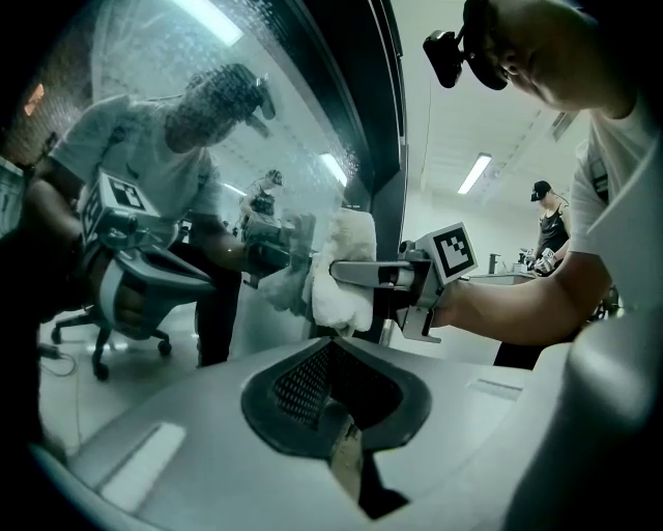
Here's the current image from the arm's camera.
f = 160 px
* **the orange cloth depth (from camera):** Not found
* **estimated depth of the cloth:** 8 inches
* **point x=375, y=361 range from camera:** 3 inches
